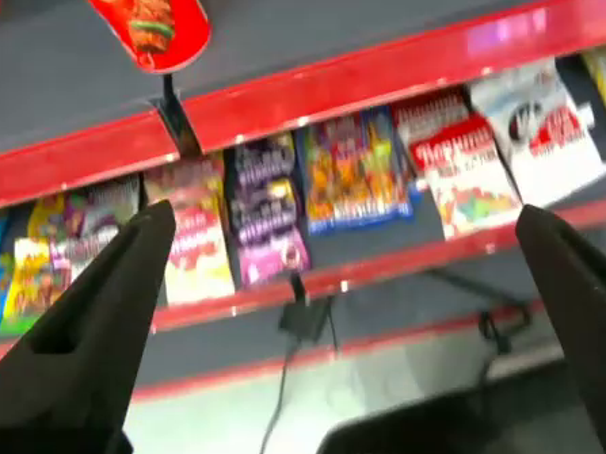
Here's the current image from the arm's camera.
In terms of depth, which comes first from the camera: the spot at column 178, row 84 or the spot at column 37, row 18?
A: the spot at column 178, row 84
B: the spot at column 37, row 18
Answer: A: the spot at column 178, row 84
For this image, determine the depth of the spot at column 275, row 12.
A: 31.8 cm
B: 18.4 cm
C: 10.7 cm
Answer: A: 31.8 cm
If I drew a straight line from the spot at column 502, row 58 to the spot at column 275, row 86, how long would it be?
A: 6.2 cm
B: 9.8 cm
C: 15.5 cm
D: 4.0 cm
Answer: C: 15.5 cm
Quick one: depth of the spot at column 358, row 95?
A: 59.4 cm
B: 30.5 cm
Answer: B: 30.5 cm
Relative to the camera, is the spot at column 315, row 302 farther off than the spot at column 502, row 58?
A: No
B: Yes
Answer: B: Yes
